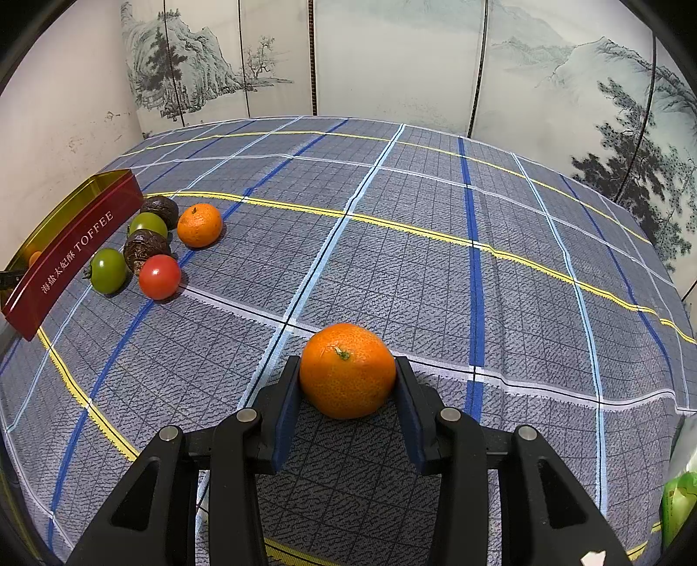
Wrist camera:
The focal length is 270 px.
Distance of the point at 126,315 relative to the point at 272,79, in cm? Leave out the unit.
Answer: 103.9
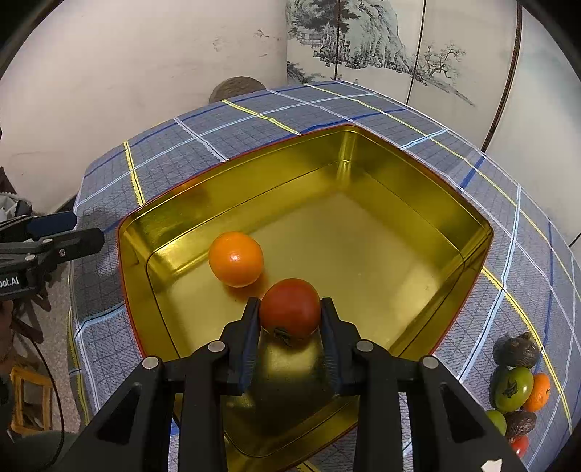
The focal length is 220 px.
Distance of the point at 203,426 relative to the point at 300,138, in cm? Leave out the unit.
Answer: 20.1
